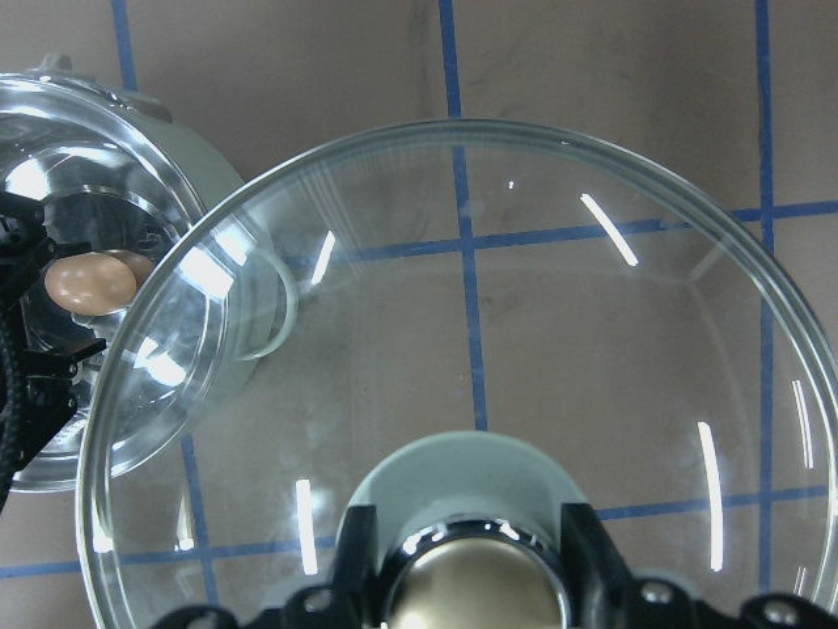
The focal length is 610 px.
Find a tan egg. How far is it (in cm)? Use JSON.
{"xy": [94, 285], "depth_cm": 38.5}
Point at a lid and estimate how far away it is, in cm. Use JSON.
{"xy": [525, 282], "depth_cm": 47.5}
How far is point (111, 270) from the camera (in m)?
0.390
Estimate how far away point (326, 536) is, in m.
0.460
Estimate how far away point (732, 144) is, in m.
0.462
